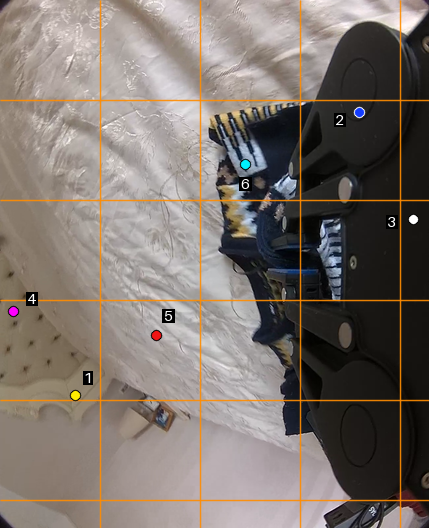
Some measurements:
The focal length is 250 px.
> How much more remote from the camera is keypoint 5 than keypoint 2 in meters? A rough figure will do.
0.57
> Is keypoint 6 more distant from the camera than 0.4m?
nope
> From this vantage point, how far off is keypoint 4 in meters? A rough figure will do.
1.02
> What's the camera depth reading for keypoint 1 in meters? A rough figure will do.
1.26
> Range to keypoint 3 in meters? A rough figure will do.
0.04
